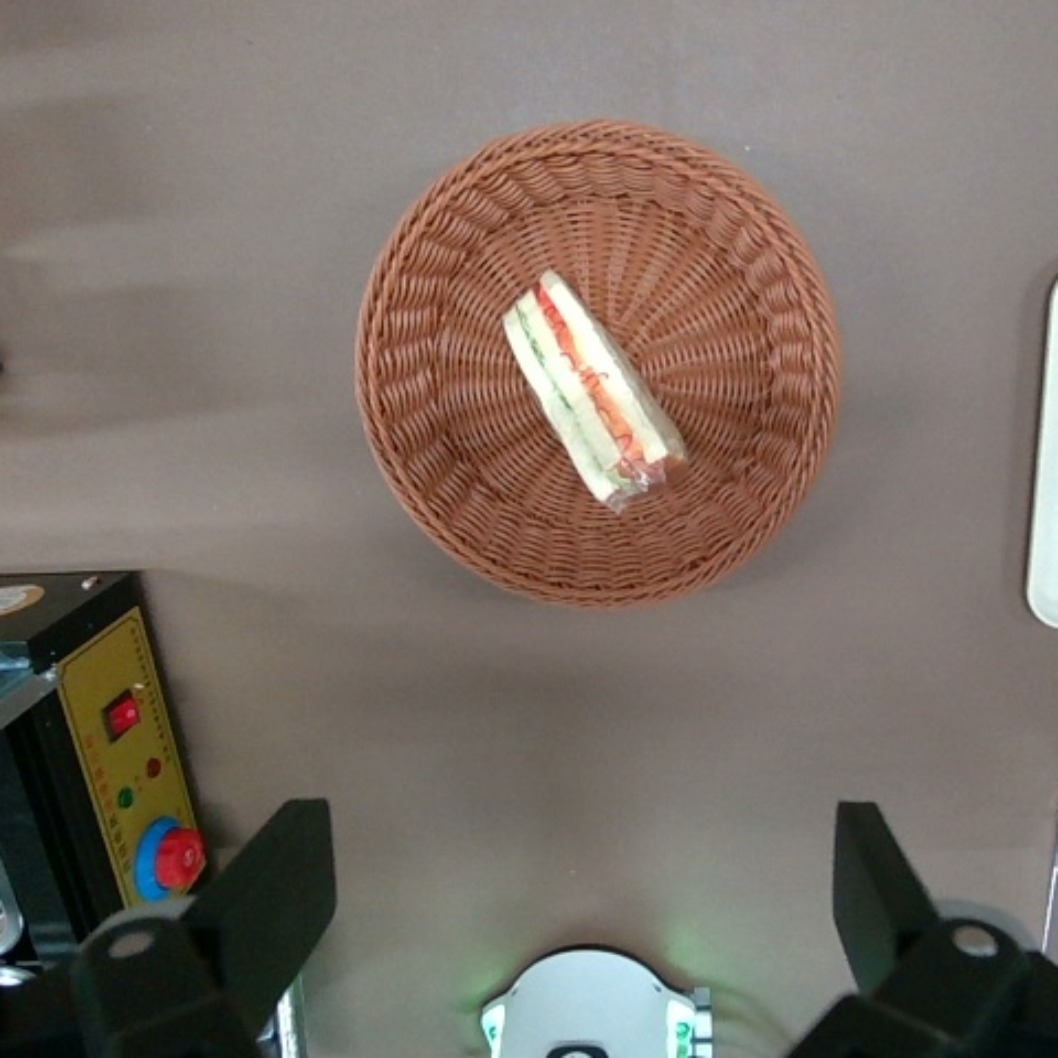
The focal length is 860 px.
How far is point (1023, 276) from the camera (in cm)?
54.5
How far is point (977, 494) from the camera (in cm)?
59.6
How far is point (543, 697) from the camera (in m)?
0.651
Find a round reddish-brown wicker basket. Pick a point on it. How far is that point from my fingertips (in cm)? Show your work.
Where the fingertips would meet: pixel (590, 814), depth ~ 16.3 cm
Round reddish-brown wicker basket: pixel (675, 247), depth ~ 52.5 cm
Forward = object depth - fingertip depth = 52.5 - 16.3 = 36.2 cm
Right of the fingertips ~ 2.5 cm
Down from the fingertips ~ -23.2 cm
Distance = sqrt(forward**2 + right**2 + down**2) = sqrt(36.2**2 + 2.5**2 + (-23.2)**2) = 43.1 cm
